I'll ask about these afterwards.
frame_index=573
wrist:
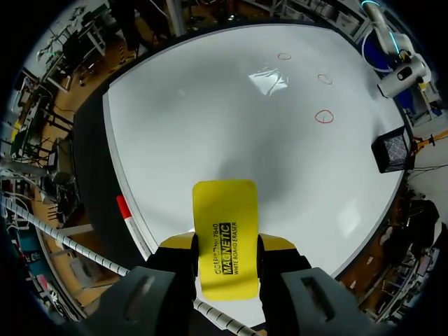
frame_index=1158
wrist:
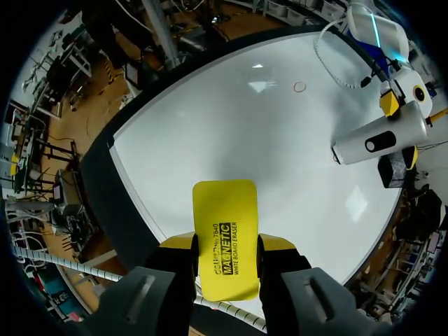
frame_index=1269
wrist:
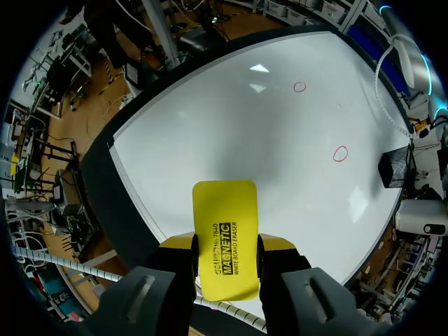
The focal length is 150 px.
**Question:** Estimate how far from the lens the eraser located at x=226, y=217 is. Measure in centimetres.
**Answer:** It's 9.6 cm away.

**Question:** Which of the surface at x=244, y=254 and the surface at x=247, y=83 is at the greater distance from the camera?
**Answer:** The surface at x=247, y=83 is the more distant one.

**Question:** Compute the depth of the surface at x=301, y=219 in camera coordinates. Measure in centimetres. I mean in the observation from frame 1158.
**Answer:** Somewhere near 21.1 cm.

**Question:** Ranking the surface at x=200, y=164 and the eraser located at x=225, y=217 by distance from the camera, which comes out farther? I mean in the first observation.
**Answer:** The more distant is the surface at x=200, y=164.

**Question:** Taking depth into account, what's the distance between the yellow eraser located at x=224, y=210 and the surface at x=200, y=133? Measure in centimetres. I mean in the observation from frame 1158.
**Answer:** roughly 16.5 cm

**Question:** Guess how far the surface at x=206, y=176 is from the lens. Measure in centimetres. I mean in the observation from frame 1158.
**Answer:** That's 22.2 cm.

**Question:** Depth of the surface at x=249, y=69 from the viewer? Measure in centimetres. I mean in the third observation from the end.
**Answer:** It's roughly 21.7 cm from the lens.

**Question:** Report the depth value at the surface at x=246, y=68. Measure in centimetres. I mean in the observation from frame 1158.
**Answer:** Close to 24.6 cm.

